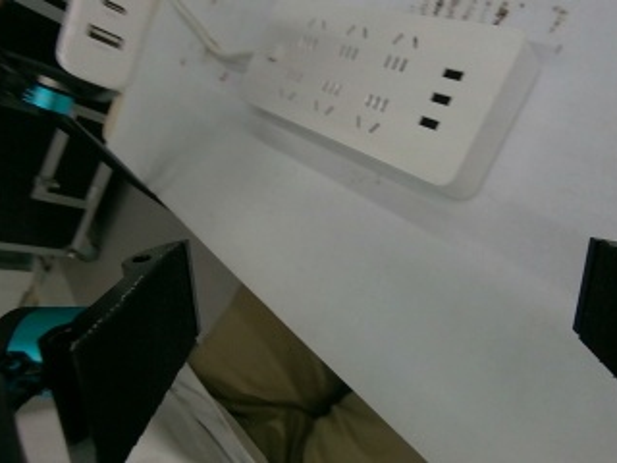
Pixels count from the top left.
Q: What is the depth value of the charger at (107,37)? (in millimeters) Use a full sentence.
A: From the lens, the charger at (107,37) is about 175 mm away.
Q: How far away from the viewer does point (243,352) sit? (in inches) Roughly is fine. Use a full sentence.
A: The depth of point (243,352) is 20 in.
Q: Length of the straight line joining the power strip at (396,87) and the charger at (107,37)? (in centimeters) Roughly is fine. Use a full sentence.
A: A straight line from the power strip at (396,87) to the charger at (107,37) would be 15 cm long.
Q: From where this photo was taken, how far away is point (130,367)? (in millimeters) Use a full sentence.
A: The distance from the camera to point (130,367) is 74 mm.
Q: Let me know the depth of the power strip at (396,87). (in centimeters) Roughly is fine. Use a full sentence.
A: The estimated depth of the power strip at (396,87) from the camera is 24 cm.
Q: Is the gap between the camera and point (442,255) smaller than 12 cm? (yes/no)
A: no
